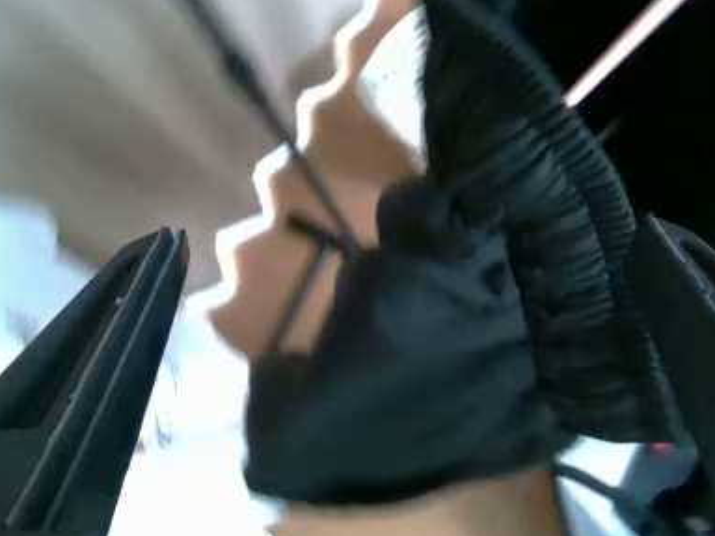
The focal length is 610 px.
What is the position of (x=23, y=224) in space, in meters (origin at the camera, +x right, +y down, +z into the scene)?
(-0.456, -0.060, 0.827)

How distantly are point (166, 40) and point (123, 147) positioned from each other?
0.596 feet

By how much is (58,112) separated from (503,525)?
111.9 cm

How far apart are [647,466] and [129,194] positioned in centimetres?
97.2

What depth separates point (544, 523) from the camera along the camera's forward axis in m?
1.241

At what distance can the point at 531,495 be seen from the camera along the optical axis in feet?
4.146

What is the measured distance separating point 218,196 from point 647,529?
1005 mm

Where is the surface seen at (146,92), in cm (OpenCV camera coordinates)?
(-33.3, -27.8, 95.8)

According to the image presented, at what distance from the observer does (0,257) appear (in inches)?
28.51

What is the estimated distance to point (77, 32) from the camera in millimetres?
789

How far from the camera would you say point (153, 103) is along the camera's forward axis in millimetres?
981

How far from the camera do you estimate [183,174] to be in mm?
1139

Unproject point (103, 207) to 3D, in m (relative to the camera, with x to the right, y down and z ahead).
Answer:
(-0.414, -0.100, 0.990)

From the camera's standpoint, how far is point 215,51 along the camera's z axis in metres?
1.066

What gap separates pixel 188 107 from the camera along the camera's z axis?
1.068 m

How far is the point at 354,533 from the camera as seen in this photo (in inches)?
51.63
